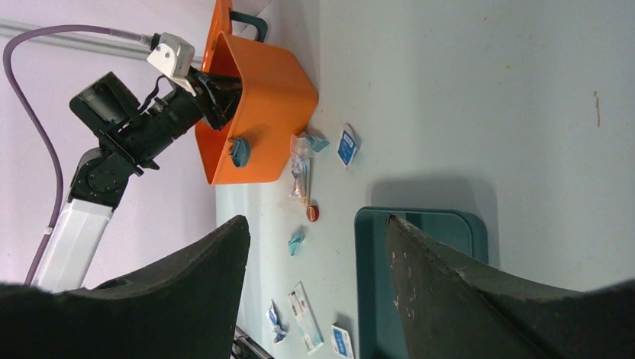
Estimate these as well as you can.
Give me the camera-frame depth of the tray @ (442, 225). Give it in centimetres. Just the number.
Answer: 33.1
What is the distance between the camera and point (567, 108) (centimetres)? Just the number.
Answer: 24.4
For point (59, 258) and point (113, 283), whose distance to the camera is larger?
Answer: point (59, 258)
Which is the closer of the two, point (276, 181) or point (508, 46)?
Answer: point (508, 46)
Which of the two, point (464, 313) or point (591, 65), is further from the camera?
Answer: point (591, 65)
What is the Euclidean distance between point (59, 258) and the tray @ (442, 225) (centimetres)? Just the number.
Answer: 48.3
